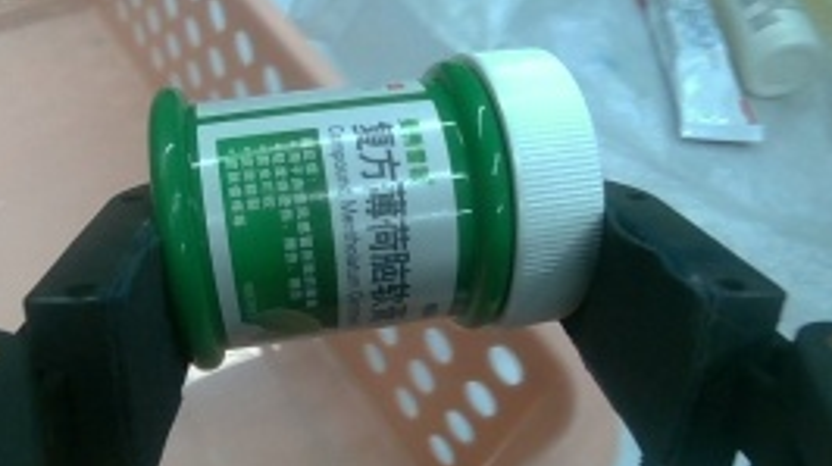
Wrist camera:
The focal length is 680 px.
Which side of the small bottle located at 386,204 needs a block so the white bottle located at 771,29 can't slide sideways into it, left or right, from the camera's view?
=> right
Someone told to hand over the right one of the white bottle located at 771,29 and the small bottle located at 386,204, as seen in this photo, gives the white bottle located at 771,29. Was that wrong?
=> no
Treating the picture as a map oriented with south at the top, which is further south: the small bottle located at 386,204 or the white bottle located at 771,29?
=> the white bottle
